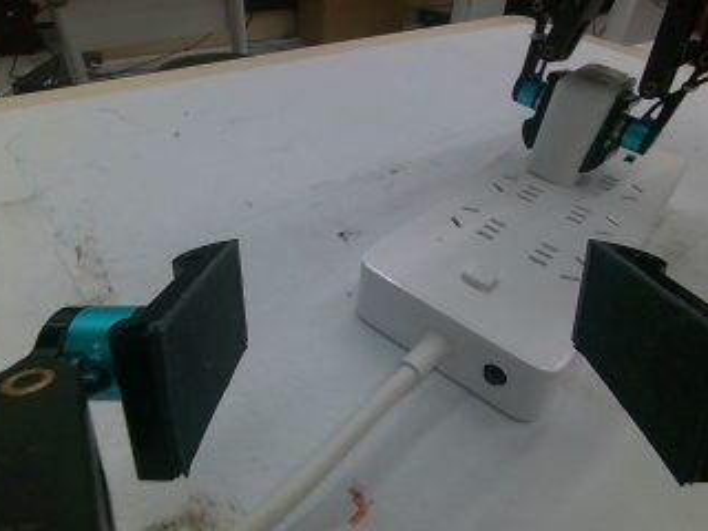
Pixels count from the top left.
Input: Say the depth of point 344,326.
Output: 20.4 cm
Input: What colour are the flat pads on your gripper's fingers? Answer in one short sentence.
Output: The pads on my gripper's fingers are black.
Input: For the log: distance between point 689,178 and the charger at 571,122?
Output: 15.8 cm
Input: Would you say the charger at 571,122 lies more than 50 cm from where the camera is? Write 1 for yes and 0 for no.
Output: 0
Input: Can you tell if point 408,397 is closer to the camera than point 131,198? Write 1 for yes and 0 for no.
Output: 1
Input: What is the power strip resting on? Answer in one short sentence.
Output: The power strip is resting on a table.
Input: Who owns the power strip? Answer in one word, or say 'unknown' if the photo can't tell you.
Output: Unknown
